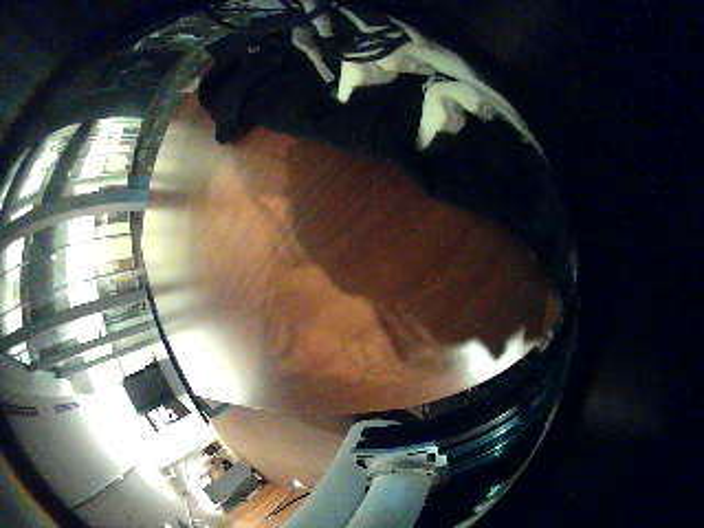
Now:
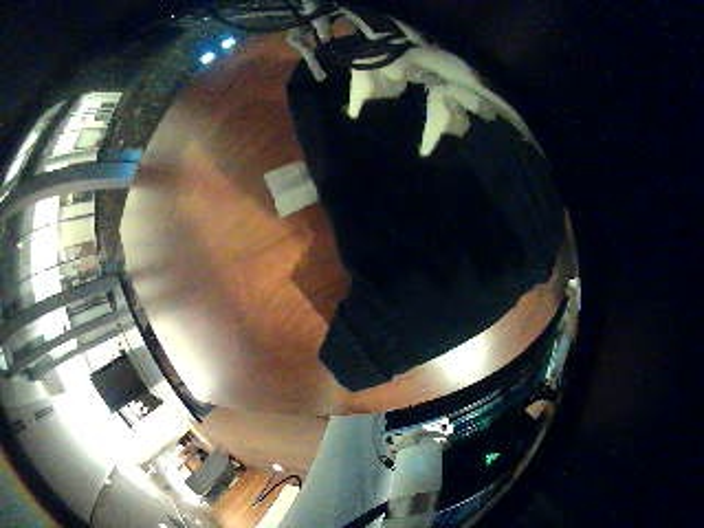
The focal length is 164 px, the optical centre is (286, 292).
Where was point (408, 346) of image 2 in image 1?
moved
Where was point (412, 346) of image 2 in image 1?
moved
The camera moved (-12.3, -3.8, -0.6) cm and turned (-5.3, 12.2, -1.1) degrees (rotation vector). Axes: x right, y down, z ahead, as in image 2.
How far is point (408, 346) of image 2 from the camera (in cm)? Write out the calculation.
In image 1: it moved, so can't triangulate
Depth by eye ~ 7.1 cm
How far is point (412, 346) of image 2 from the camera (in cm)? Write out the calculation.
In image 1: it moved, so can't triangulate
Depth by eye ~ 7.0 cm
